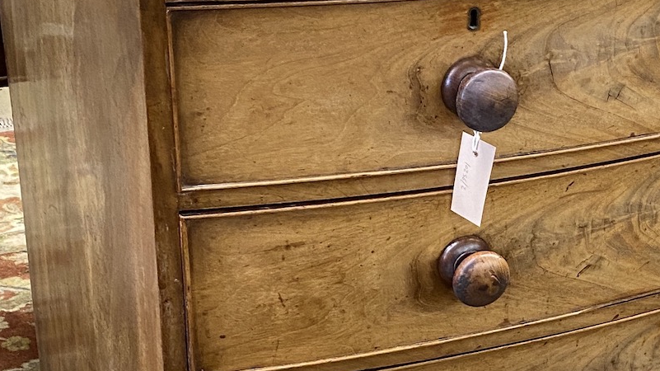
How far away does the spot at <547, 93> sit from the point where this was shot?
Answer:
about 182.4 centimeters
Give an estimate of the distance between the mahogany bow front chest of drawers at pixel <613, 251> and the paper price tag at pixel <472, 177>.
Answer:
about 21.0 centimeters
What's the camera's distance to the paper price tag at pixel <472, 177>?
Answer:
about 180.6 centimeters
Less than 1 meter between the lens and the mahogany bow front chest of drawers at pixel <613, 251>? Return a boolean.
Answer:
false
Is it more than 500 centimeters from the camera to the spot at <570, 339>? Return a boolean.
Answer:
false
